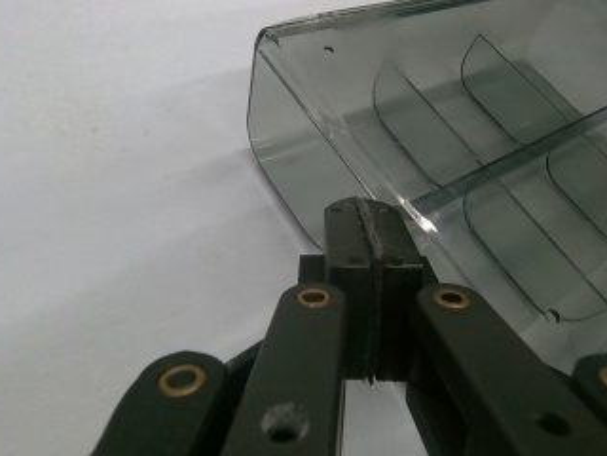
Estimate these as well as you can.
Q1. is the box at (503, 143) closer than 13 centimeters to the camera
A1. No.

Q2. Check whether the spot at pixel (46, 403) lies at a greater depth than the spot at pixel (533, 301).
A2. No.

Q3. Now find how far the box at (503, 143) is from the spot at pixel (46, 403).
A3. About 20.1 centimeters.

Q4. Which one is closer to the lens, the spot at pixel (131, 204) or the spot at pixel (55, 38), in this image?
A4. The spot at pixel (131, 204).

Q5. For this image, is the camera closer to the spot at pixel (467, 97) or not, when compared with the spot at pixel (38, 76)?
A5. No.

Q6. Report the point-to-point distance between the spot at pixel (533, 301) and the spot at pixel (467, 97).
A6. About 10.5 centimeters.

Q7. please estimate depth for the spot at pixel (412, 160)
A7. About 17.4 centimeters.

